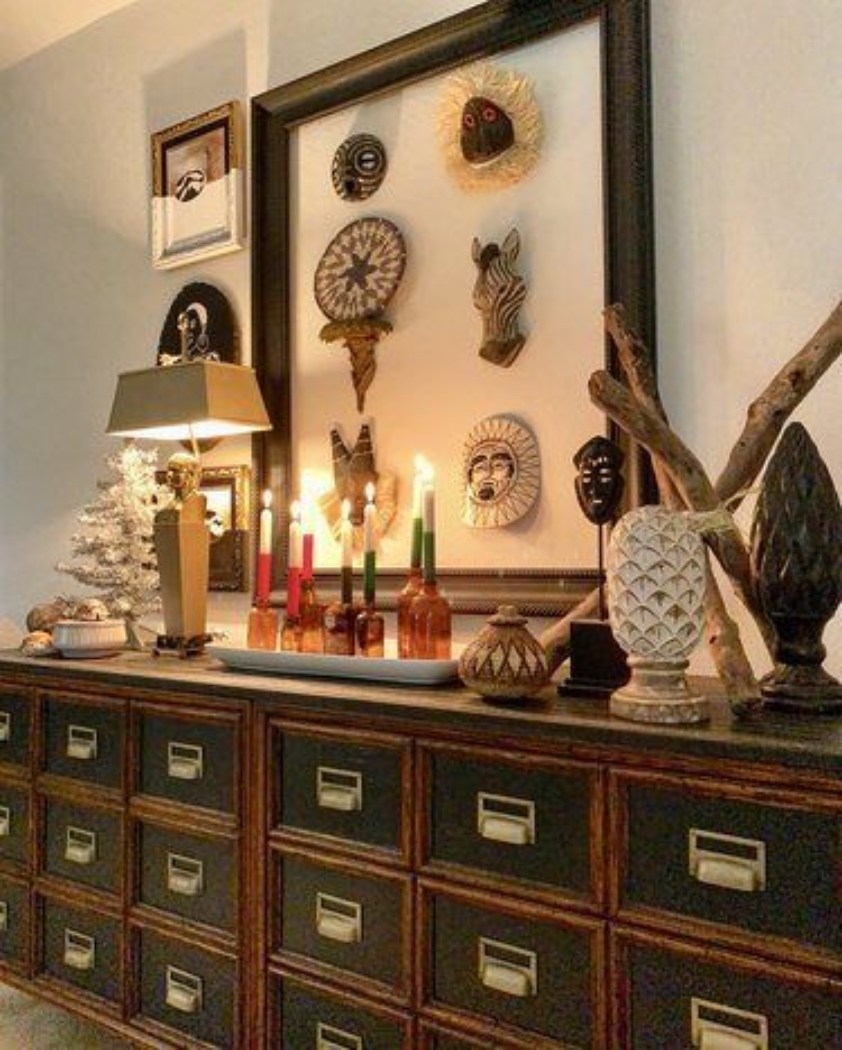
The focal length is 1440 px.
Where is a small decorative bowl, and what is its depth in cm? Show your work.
Position in the image: (504, 658)
Opposite edges: (501, 698), (508, 606)
Size in pixels = sqrt((508 - 501)^2 + (698 - 606)^2) = 92 px
True size ≈ 13.3 cm
Distance = focal length * true size / size in pixels = 1440 * 13.3 / 92 = 208.2 cm
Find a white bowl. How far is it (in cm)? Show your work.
Position in the image: (88, 638)
Opposite edges: (52, 638), (124, 636)
Size in pixels = sqrt((124 - 52)^2 + (638 - 636)^2) = 72 px
True size ≈ 13.3 cm
Distance = focal length * true size / size in pixels = 1440 * 13.3 / 72 = 266.0 cm
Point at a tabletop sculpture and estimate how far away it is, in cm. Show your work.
Position in the image: (596, 633)
Opposite edges: (596, 696), (600, 436)
Size in pixels = sqrt((600 - 596)^2 + (696 - 436)^2) = 260 px
True size ≈ 38.6 cm
Distance = focal length * true size / size in pixels = 1440 * 38.6 / 260 = 213.8 cm
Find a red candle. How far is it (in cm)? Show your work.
Position in the image: (266, 553)
Opposite edges: (263, 604), (268, 492)
Size in pixels = sqrt((268 - 263)^2 + (604 - 492)^2) = 112 px
True size ≈ 19.9 cm
Distance = focal length * true size / size in pixels = 1440 * 19.9 / 112 = 255.9 cm
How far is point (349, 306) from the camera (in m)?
2.81
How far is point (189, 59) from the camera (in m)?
3.19
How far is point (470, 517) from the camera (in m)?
2.62
